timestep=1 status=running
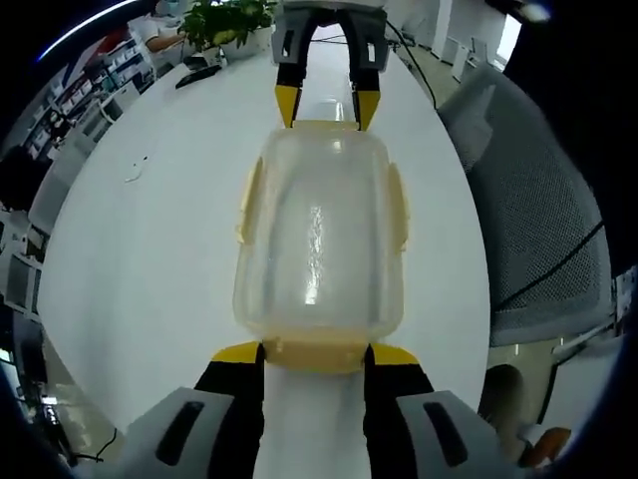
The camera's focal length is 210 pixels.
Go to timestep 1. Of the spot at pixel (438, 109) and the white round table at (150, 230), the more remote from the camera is the spot at pixel (438, 109).
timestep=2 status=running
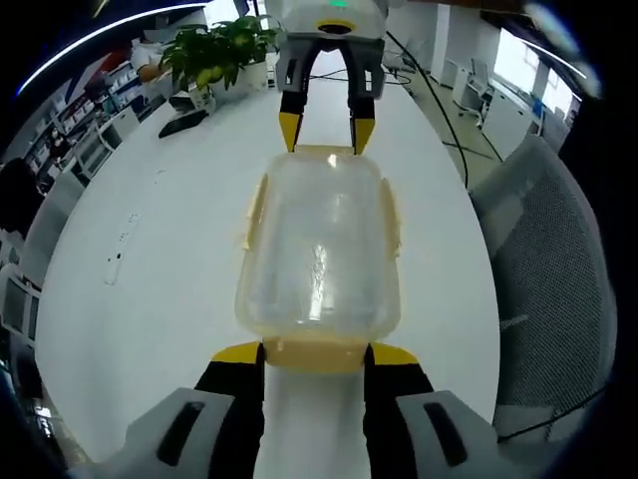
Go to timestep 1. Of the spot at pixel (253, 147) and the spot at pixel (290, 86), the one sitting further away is the spot at pixel (253, 147).
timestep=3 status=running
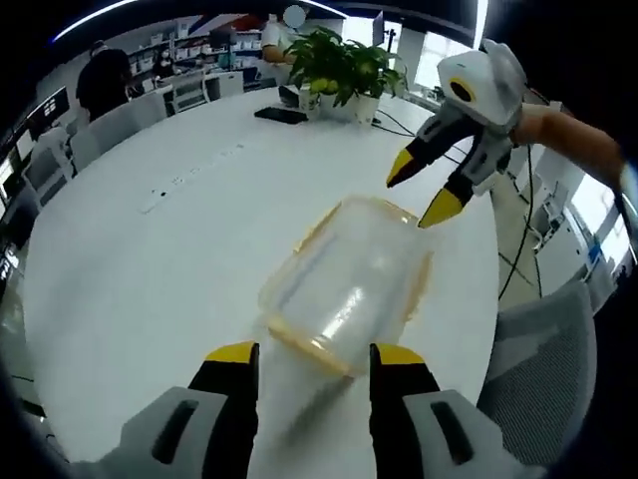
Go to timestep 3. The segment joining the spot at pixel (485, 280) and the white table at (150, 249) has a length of 532 millimetres.
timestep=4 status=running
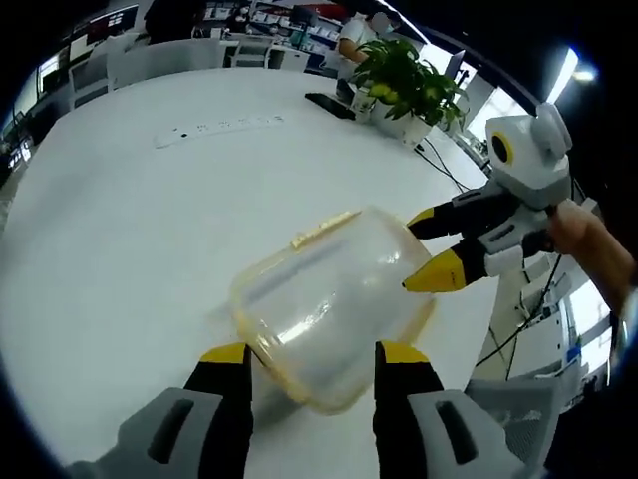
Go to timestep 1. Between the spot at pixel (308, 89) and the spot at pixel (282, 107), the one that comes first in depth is the spot at pixel (282, 107).
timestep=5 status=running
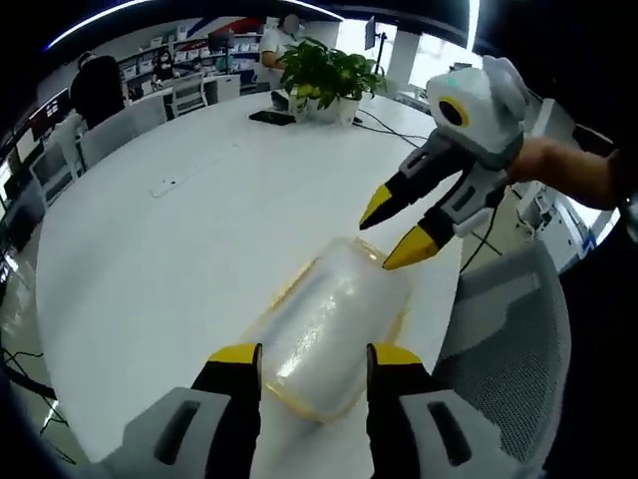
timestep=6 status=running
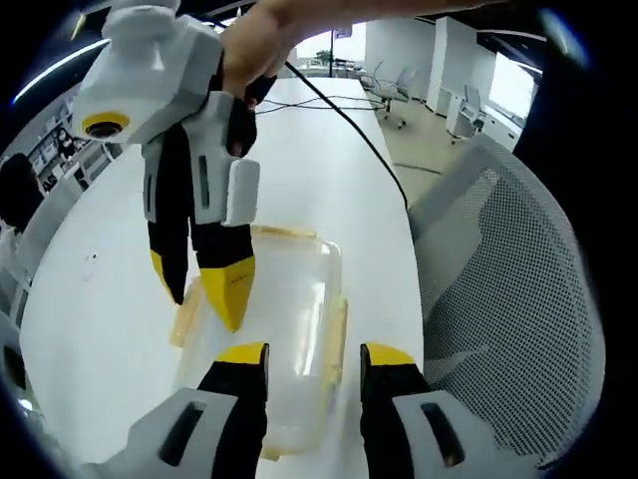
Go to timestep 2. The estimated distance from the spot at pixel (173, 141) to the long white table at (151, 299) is 450 millimetres.
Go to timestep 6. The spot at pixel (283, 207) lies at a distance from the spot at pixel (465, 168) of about 261 millimetres.
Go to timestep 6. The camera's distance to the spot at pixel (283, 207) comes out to 311 millimetres.
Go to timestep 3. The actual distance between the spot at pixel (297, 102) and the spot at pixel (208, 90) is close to 2926 millimetres.
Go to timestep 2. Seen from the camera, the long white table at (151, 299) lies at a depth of 214 millimetres.
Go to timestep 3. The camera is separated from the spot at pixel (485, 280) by 273 millimetres.
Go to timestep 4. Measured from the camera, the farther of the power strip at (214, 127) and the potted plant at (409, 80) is the potted plant.
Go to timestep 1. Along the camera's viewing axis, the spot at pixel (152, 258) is 218 millimetres out.
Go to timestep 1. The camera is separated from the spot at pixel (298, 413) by 153 millimetres.
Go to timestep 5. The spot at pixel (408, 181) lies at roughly 177 millimetres from the camera.
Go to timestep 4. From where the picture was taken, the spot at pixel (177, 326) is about 144 millimetres away.
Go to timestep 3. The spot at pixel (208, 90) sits 2244 millimetres from the camera.
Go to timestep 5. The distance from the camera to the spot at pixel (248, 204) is 355 millimetres.
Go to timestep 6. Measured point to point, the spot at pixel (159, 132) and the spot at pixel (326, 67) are 3263 millimetres apart.
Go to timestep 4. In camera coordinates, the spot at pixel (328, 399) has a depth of 129 millimetres.
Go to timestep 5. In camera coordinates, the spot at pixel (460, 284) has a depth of 312 millimetres.
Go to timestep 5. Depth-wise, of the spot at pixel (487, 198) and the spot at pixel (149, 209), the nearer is the spot at pixel (487, 198).
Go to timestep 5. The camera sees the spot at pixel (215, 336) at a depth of 211 millimetres.
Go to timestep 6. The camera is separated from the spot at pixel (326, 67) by 2188 millimetres.
